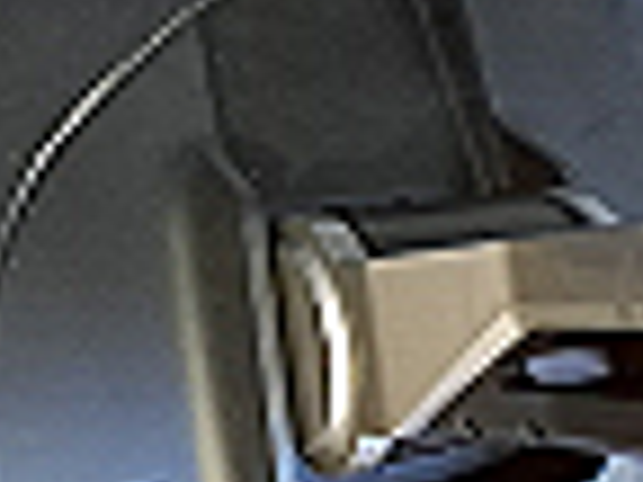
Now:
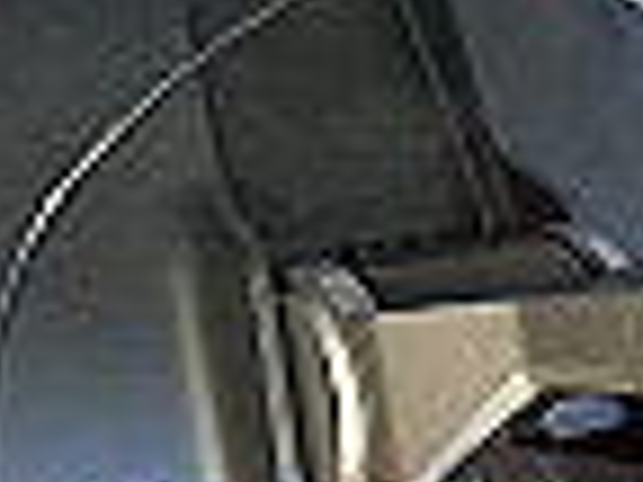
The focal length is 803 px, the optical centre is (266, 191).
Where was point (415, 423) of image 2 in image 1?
[405, 365]
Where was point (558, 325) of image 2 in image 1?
[548, 264]
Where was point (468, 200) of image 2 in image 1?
[465, 165]
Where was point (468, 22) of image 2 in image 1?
out of view
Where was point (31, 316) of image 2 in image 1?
[25, 262]
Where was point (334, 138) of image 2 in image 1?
[332, 99]
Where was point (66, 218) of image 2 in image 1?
[65, 164]
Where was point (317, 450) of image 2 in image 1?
[305, 398]
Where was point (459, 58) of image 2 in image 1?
[459, 23]
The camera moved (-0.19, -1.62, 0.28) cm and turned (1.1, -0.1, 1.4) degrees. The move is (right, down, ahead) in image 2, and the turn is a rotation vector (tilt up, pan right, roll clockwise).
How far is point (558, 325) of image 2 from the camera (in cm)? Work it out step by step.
Same point in image 1: (548, 264)
Lens distortion: small
Corrected for the turn = (548, 264) rotated by (-1.1, 0.1, -1.4) degrees = (552, 273)
Disparity in y = 273 - 325 = -52 px
Pixels from centre = 273 - 191 = 82 px
Depth = (focal length · move down - pixels from centre · move ahead) / disparity = (803 · (-1.62) - 82 · 0.28) / (-52) = (-1300.86 - 22.96) / (-52) = -1323.82 / (-52) = 25.5 cm
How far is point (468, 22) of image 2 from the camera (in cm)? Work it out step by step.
Same point in image 1: out of view, so can't triangulate
Estimated depth ≈ 54.8 cm
